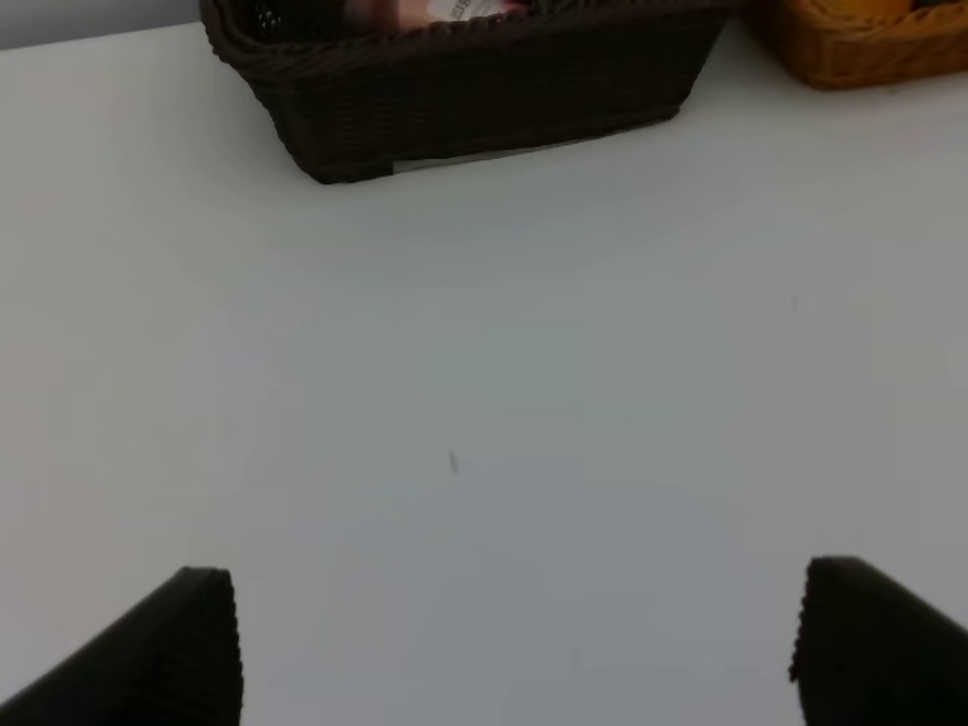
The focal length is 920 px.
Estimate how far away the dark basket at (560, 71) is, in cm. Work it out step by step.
Physical span ≈ 25.4 cm
Edges: (254, 91), (688, 91)
Span in the image = 688 - 254 = 434 px
Distance from the camera = focal length · physical span / span in the image = 920 · 25.4 / 434 = 53.8 cm
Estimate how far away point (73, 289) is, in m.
0.51
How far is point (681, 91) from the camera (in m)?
0.55
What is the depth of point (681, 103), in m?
0.57
